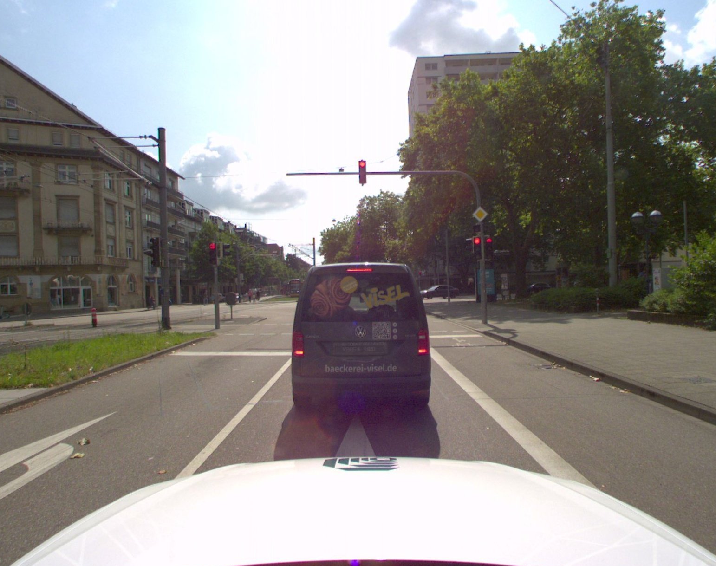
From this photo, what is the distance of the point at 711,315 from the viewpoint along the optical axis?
11.2 m

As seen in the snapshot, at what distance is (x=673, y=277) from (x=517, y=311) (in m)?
7.02

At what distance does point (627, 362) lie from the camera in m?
7.70

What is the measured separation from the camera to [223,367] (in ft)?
28.1

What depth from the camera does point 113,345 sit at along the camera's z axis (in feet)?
33.9

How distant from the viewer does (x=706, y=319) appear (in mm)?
11374

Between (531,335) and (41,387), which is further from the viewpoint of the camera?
(531,335)

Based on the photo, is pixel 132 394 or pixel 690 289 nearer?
pixel 132 394

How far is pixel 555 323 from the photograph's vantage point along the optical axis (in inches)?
574

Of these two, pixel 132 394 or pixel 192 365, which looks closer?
pixel 132 394

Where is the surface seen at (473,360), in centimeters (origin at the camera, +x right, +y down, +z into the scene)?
(237, 156, 927)

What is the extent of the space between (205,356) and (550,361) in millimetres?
7255

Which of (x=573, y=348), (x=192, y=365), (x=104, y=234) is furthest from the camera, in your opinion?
(x=104, y=234)

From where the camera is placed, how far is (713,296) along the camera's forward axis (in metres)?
11.6

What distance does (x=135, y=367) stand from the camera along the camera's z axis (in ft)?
28.4

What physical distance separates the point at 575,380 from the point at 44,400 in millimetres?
7831

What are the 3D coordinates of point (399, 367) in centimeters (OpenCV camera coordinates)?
(47, 94, 511)

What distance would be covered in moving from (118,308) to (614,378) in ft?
167

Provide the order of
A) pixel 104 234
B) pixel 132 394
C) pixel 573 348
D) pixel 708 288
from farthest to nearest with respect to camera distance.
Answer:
pixel 104 234
pixel 708 288
pixel 573 348
pixel 132 394

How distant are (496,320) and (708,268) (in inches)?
272

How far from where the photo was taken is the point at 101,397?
20.8ft

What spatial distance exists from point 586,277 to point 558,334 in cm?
907

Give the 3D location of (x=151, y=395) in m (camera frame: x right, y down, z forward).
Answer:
(-2.99, 1.60, 6.47)
